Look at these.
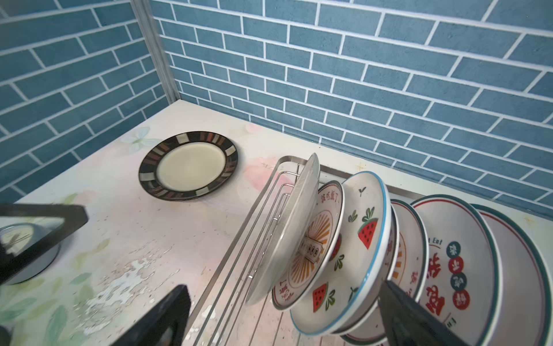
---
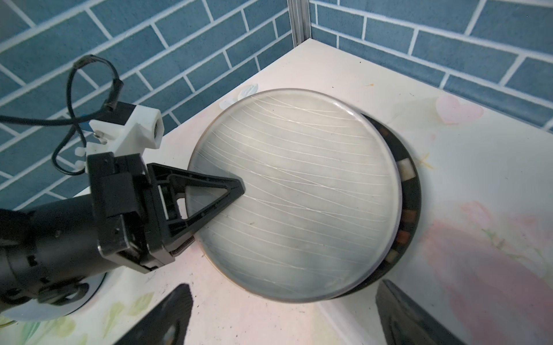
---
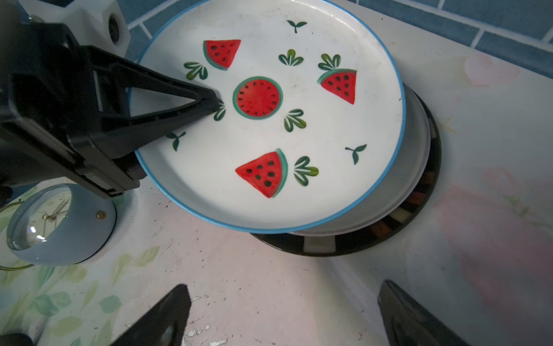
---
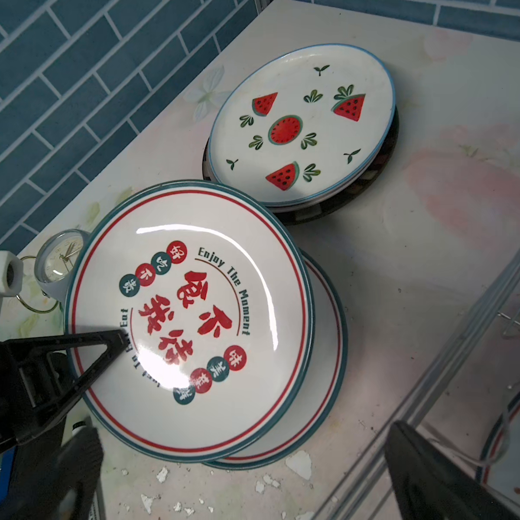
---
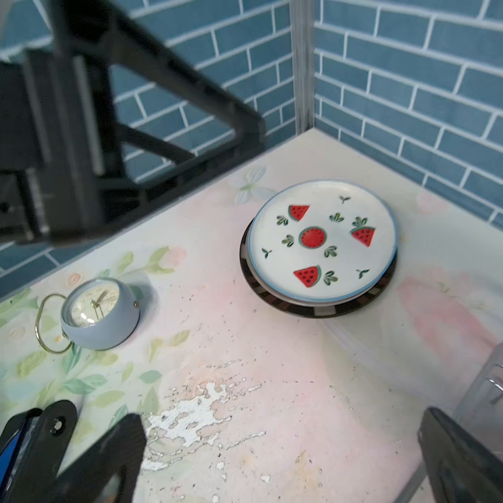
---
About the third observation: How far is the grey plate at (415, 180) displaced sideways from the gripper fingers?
0.112 metres to the right.
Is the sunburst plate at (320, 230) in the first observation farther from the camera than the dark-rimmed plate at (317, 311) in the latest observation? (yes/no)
No.
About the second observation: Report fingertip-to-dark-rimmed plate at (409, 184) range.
~0.169 metres.
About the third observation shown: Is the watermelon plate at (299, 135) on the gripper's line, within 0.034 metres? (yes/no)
No.
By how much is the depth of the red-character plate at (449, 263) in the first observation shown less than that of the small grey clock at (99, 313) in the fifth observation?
0.139 metres.
